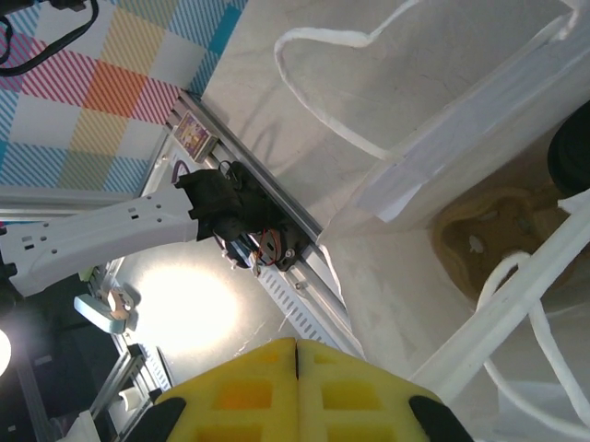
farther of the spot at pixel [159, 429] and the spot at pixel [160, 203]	The spot at pixel [160, 203].
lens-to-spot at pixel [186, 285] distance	697 mm.
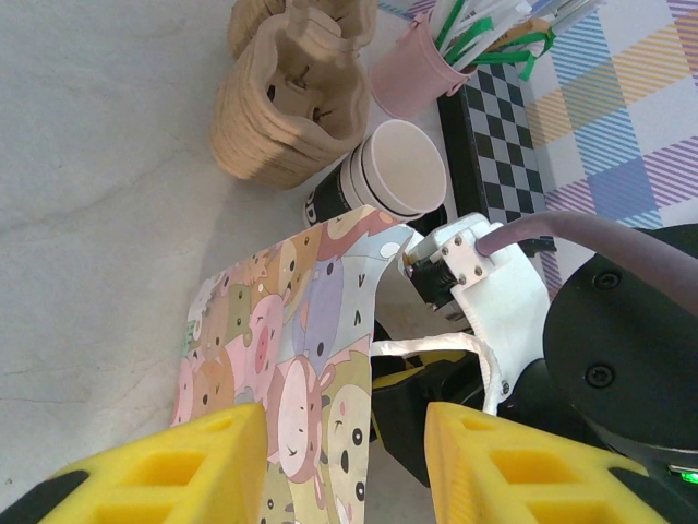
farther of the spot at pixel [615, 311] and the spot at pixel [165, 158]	The spot at pixel [165, 158].
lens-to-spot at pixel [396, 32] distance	656 mm.
